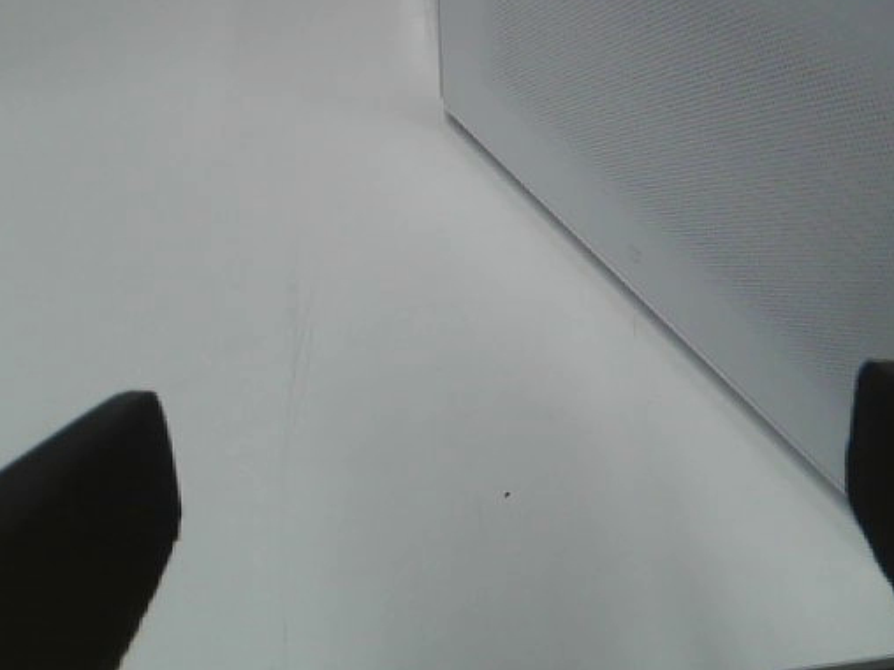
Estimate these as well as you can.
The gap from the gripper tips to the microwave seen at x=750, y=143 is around 0.243 m.
